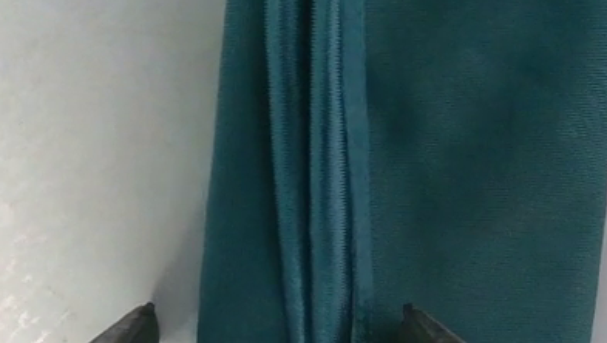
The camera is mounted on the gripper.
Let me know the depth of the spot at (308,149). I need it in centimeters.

Approximately 14.2 centimeters

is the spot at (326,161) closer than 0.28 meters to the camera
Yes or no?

Yes

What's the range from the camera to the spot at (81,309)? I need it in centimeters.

Approximately 14.5 centimeters

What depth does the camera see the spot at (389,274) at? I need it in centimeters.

Approximately 15.4 centimeters

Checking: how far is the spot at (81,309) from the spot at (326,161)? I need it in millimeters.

Approximately 64 millimeters

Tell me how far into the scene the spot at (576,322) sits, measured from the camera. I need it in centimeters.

Approximately 16.7 centimeters

